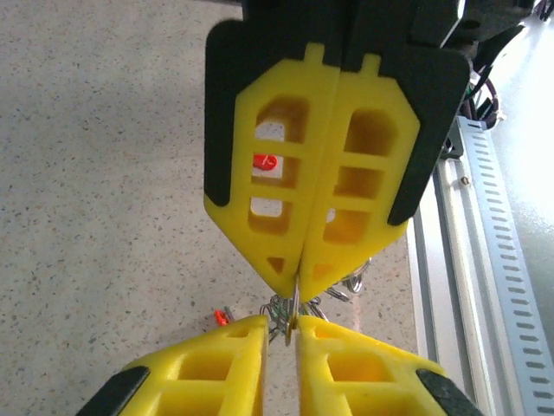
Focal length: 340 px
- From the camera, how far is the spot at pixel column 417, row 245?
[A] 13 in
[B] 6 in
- [A]
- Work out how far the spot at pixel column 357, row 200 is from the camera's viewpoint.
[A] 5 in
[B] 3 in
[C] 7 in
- [B]
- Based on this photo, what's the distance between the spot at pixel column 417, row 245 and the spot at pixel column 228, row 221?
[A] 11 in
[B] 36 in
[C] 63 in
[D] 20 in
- [A]
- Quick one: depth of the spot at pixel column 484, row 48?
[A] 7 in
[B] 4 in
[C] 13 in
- [C]
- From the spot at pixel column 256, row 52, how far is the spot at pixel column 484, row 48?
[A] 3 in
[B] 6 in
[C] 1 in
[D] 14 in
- [D]
